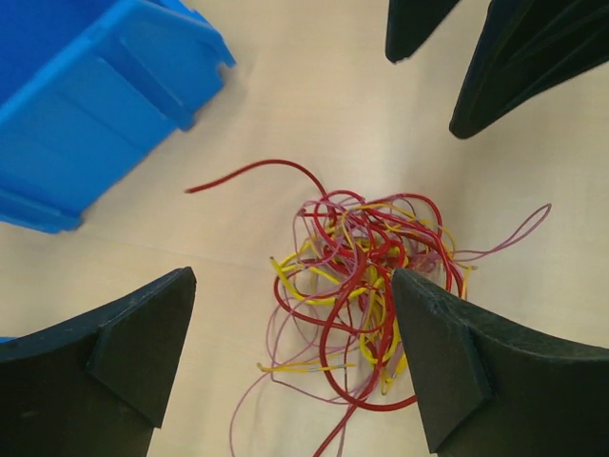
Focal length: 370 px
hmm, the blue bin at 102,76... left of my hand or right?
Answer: Left, as far as I can tell.
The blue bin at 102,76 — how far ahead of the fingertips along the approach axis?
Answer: Something like 15.8 cm.
